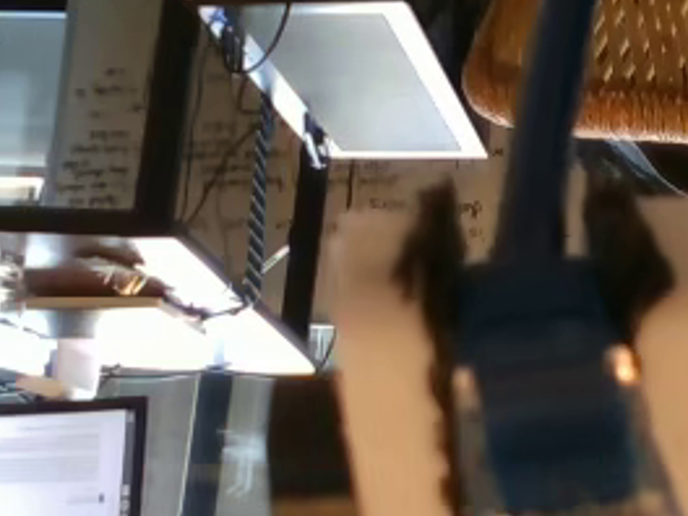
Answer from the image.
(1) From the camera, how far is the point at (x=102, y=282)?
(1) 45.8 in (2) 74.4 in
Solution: (2) 74.4 in
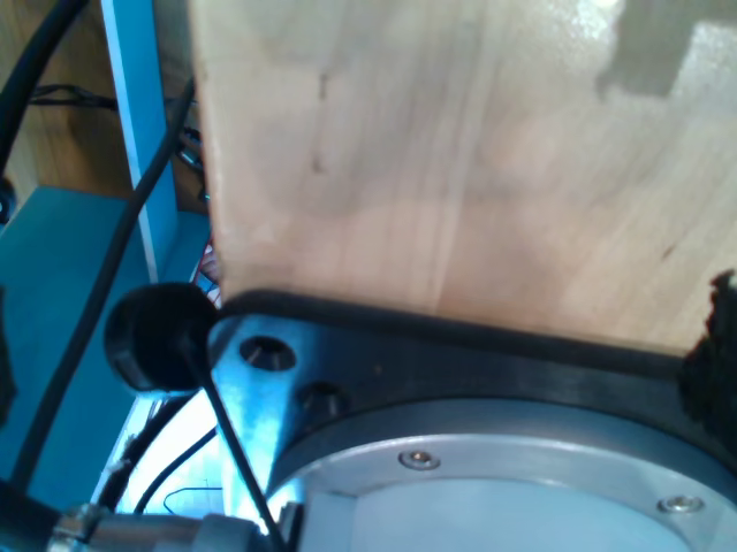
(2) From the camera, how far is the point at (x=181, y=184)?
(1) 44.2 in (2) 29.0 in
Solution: (1) 44.2 in
